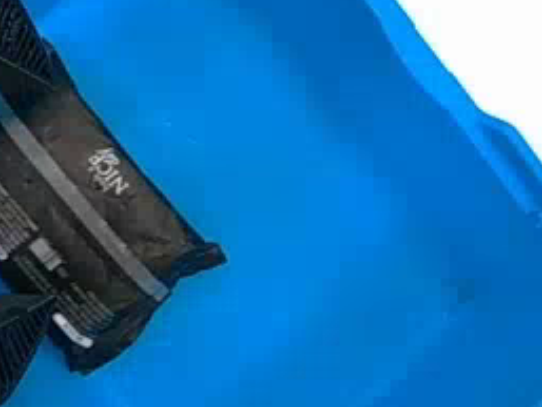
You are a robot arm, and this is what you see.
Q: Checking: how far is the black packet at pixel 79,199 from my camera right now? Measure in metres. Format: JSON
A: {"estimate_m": 0.195}
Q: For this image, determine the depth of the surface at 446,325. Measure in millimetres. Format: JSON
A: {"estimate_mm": 276}
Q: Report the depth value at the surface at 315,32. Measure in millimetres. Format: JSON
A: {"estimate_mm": 225}
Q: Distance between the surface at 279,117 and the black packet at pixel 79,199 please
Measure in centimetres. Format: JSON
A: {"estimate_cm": 11.5}
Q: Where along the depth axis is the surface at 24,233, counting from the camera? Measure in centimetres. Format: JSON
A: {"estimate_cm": 19.1}
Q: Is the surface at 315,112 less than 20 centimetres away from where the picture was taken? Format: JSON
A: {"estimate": false}
